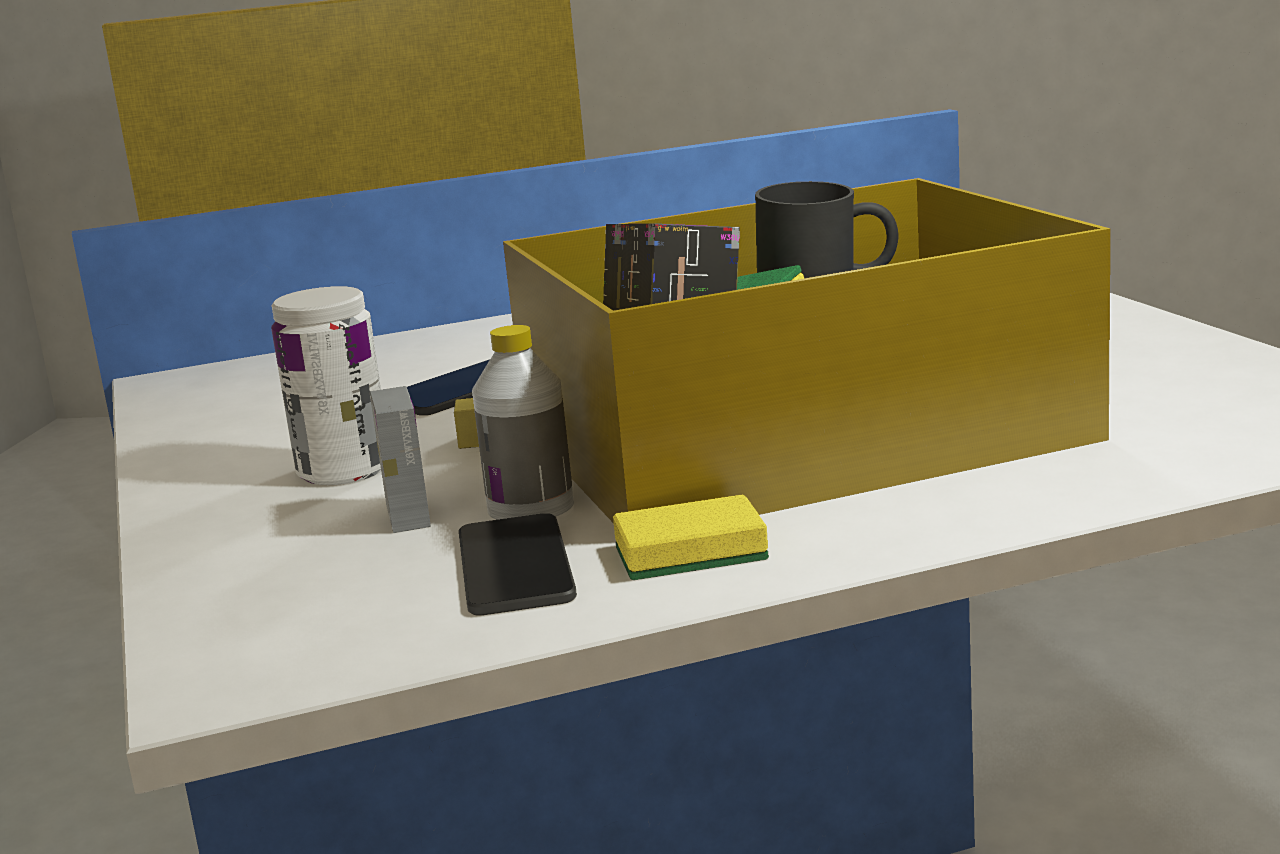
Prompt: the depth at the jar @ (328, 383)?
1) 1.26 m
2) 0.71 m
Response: 1)

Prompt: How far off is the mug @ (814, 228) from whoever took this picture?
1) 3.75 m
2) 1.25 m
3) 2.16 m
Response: 2)

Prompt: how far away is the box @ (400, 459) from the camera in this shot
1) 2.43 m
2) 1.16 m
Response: 2)

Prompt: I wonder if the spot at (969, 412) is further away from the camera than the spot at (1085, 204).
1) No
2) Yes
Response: 1)

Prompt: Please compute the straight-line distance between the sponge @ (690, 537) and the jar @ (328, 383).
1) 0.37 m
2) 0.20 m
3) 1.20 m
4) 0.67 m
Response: 1)

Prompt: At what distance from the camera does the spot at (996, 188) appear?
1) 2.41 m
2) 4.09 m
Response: 2)

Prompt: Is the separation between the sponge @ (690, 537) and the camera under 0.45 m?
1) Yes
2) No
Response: 2)

